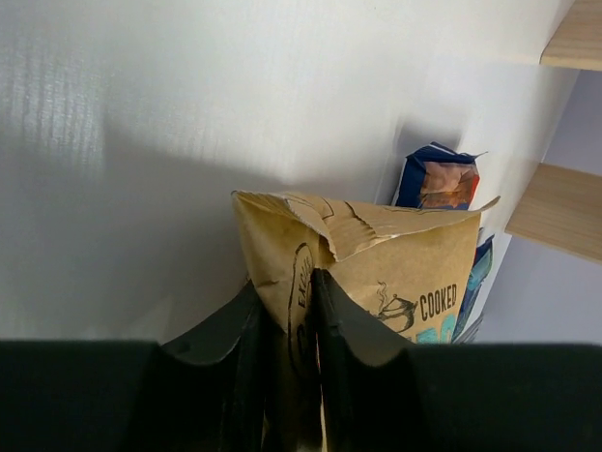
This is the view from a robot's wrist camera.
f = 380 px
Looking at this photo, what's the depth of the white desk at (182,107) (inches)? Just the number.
4.6
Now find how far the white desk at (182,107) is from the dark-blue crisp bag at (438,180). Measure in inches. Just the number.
7.5
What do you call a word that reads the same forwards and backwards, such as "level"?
A word that reads the same in both directions is called a palindrome.
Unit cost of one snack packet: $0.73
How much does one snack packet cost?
One snack packet costs $0.73.
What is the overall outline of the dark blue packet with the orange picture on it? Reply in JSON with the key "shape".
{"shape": "roughly rectangular"}
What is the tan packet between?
The dark gripper fingers
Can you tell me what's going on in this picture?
A dark gripper is pinching the crumpled end of a tan packet over a white surface, with blue packets lying behind it.
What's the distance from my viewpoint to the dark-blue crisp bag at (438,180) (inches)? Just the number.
10.1
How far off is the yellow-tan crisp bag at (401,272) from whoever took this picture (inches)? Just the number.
6.5
